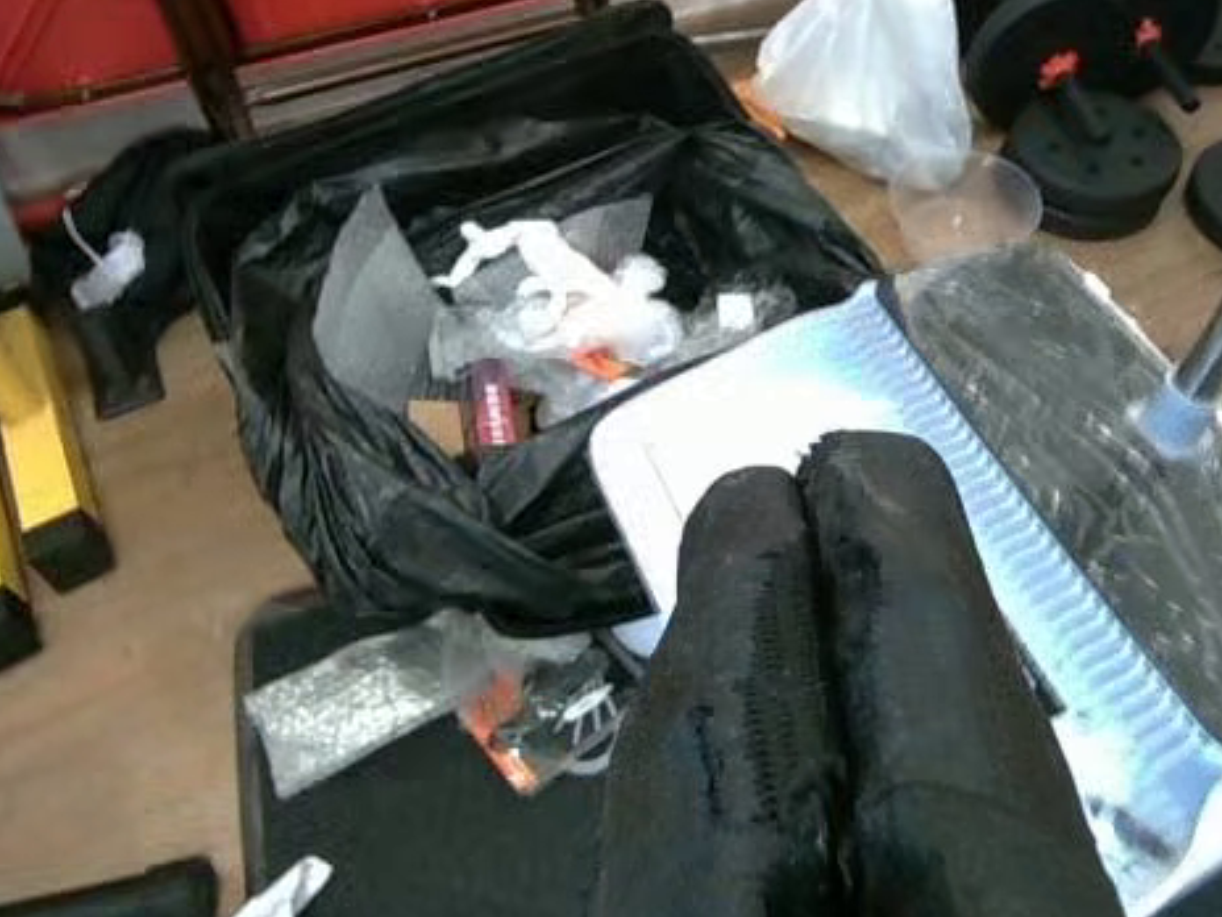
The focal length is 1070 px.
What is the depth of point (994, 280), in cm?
51.2
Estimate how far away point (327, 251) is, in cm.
89.4
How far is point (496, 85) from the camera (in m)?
0.936
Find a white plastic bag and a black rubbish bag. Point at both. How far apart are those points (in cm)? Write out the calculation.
White plastic bag: at (859, 64), depth ≈ 124.6 cm
Black rubbish bag: at (604, 111), depth ≈ 98.6 cm
Offset in the image plane ≈ 28.3 cm
Depth offset = 124.6 − 98.6 = 26.0 cm
Straight-line distance = √(offset in the image plane² + depth offset²) = √(28.3² + 26.0²) = 38.4 cm
